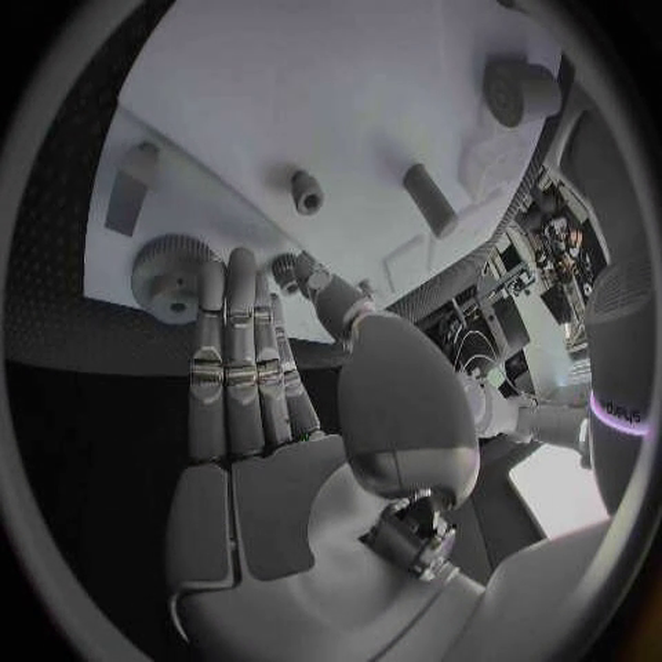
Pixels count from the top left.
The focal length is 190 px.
range delta pixel (308, 308) minus pixel (166, 304) - 13.4 centimeters.
relative depth pixel (312, 334) wrt pixel (362, 236) - 17.3 centimeters.
pixel (320, 137)-to-pixel (255, 224) depth gap - 3.9 centimeters.
pixel (370, 134) depth from viewpoint - 6.6 centimeters.
pixel (255, 224) → pixel (320, 137) length - 5.7 centimeters.
